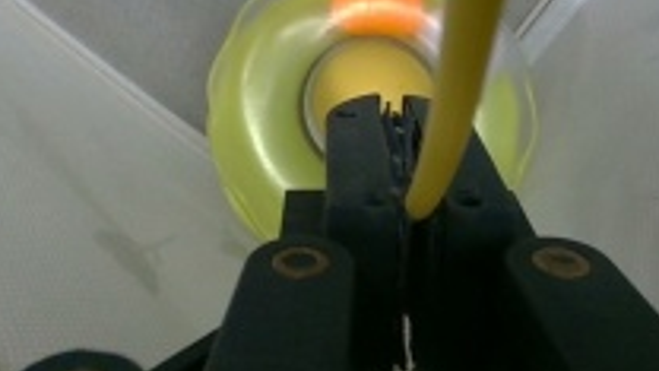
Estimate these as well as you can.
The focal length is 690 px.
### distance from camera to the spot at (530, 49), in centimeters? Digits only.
24.9

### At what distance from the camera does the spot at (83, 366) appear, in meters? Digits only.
0.063

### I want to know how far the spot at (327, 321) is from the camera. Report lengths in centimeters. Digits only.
6.7

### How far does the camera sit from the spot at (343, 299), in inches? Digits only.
2.8

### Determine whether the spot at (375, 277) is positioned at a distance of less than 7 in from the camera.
yes

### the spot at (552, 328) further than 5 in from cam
no

